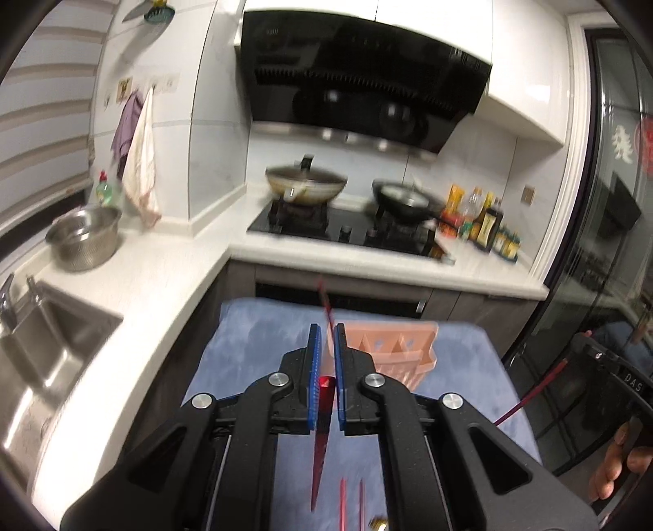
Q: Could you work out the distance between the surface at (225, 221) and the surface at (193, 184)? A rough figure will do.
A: I get 22 centimeters.
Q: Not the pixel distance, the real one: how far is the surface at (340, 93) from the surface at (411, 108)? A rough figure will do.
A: Looks like 30 centimeters.
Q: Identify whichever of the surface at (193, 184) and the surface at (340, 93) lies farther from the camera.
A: The surface at (340, 93), I'd say.
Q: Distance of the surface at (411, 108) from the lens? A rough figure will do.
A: Maybe 86 centimeters.
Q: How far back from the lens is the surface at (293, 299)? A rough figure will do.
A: Somewhere near 82 centimeters.
